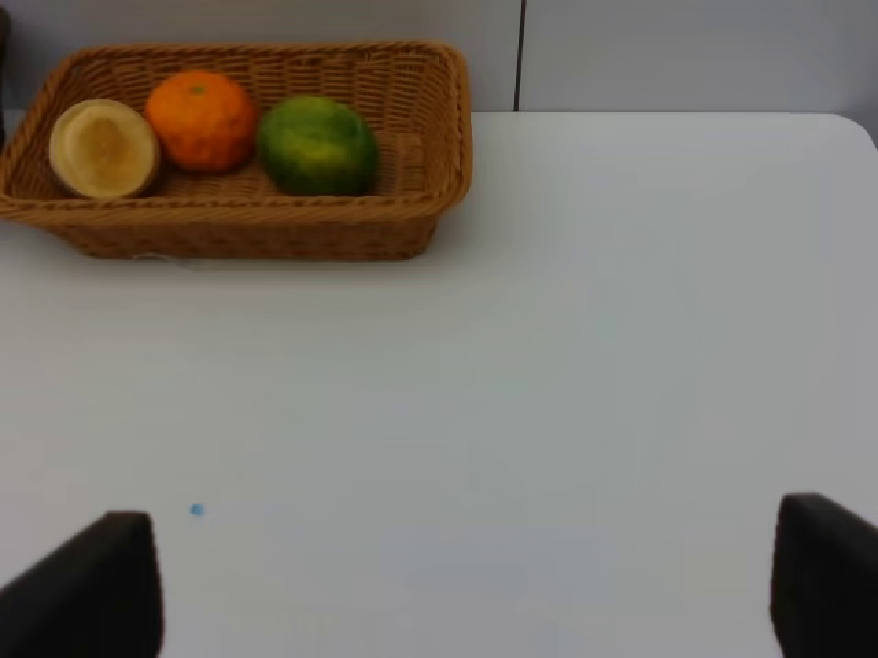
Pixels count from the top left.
> Does the tan basket at pixel x=247, y=226 lie closer than 60cm to the tips of the claw? Reply YES or NO.
YES
